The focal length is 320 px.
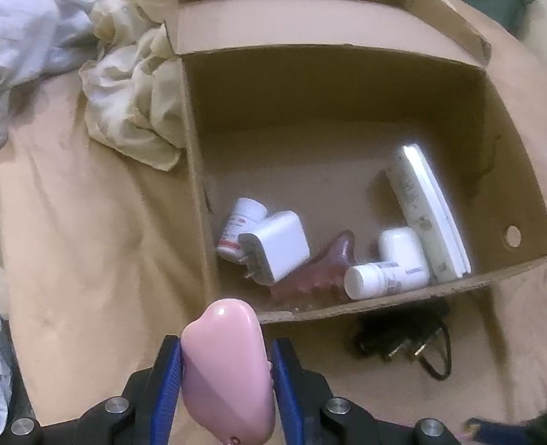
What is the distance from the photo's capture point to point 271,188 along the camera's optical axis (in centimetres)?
28.1

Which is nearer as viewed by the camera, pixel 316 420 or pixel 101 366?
pixel 316 420

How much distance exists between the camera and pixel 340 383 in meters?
0.214

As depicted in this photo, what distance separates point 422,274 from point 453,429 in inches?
5.47

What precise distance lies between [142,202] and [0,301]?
0.756 meters

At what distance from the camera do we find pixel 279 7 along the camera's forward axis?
0.268 meters

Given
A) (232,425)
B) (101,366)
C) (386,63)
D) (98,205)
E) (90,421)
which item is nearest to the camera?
(90,421)

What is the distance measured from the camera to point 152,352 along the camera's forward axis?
0.692ft

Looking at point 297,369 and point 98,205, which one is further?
point 98,205

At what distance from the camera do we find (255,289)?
9.66 inches

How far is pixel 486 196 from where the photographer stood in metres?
0.277

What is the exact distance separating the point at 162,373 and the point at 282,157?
0.774 feet

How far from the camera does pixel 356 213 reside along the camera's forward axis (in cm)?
28.0

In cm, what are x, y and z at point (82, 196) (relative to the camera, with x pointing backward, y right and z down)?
(-27.4, -18.4, -3.0)

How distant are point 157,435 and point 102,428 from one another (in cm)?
1.4

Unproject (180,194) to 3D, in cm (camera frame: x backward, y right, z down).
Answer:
(-28.1, -8.3, -2.6)

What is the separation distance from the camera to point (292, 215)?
0.238 metres

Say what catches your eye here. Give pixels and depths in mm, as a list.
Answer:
- box (340, 78): 246 mm
- smooth case (228, 375): 97 mm
- bed cover (95, 240): 252 mm
